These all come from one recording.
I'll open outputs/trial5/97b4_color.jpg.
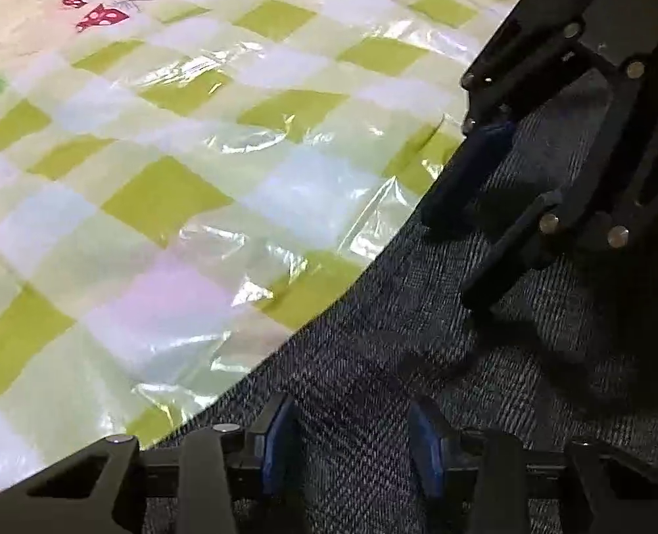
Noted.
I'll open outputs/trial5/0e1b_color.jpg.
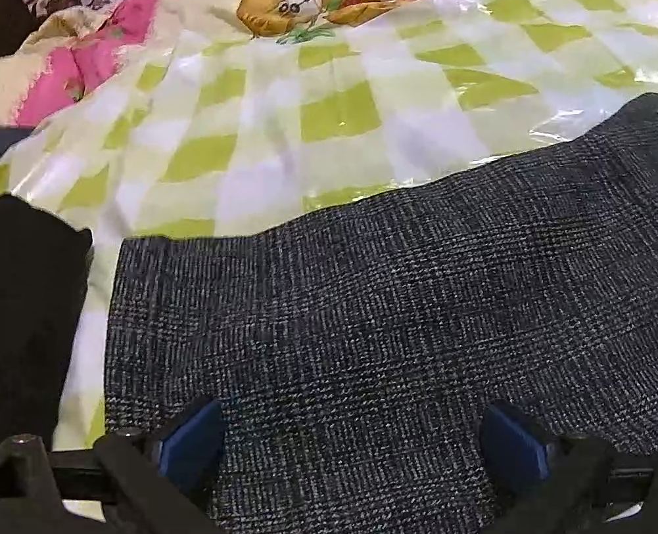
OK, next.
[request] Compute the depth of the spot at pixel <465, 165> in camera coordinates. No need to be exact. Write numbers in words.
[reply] Twenty-six centimetres.
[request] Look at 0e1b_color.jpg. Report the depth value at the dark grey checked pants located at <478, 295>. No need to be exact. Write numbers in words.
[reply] Seventeen centimetres.
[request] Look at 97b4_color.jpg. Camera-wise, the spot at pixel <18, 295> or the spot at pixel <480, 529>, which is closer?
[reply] The spot at pixel <480, 529>.
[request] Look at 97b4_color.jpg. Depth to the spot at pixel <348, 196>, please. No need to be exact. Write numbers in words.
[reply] Twenty-five centimetres.
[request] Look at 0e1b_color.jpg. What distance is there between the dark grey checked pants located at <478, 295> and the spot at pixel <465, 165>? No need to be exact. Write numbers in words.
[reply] Twelve centimetres.
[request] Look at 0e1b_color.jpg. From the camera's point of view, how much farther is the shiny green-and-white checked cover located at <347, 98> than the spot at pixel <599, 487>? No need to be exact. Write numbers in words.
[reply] Twenty-six centimetres.
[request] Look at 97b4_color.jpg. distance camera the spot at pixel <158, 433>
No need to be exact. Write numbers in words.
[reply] Seventeen centimetres.
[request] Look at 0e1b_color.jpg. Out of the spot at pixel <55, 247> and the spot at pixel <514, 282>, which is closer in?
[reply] The spot at pixel <514, 282>.
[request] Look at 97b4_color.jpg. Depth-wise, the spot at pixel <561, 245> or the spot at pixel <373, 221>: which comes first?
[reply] The spot at pixel <561, 245>.
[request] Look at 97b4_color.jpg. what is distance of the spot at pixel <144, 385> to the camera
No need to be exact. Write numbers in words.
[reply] Eighteen centimetres.
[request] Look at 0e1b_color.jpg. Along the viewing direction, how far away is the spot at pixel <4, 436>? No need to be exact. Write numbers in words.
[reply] Nineteen centimetres.
